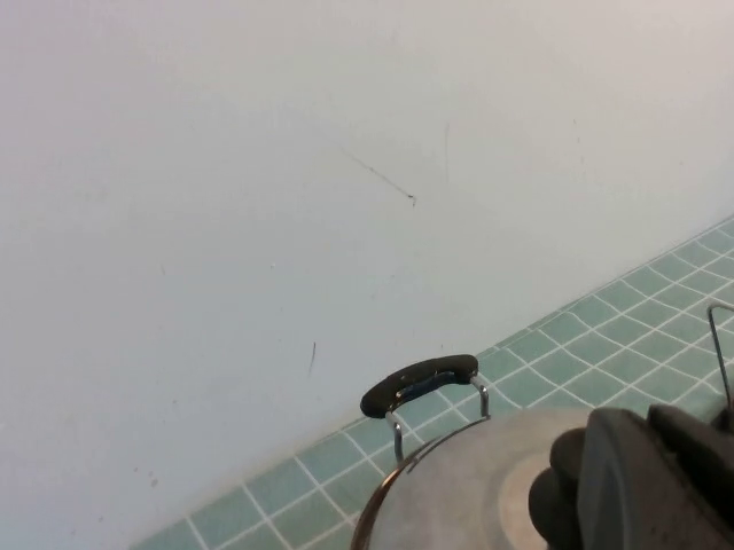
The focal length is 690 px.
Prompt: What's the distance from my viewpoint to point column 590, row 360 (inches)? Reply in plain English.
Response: Approximately 28 inches.

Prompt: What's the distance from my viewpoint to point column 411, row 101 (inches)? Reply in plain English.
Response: Approximately 20 inches.

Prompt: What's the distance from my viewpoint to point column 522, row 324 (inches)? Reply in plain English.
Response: Approximately 27 inches.

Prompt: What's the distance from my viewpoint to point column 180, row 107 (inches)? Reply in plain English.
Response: Approximately 16 inches.

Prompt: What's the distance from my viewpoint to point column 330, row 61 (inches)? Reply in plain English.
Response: Approximately 18 inches.

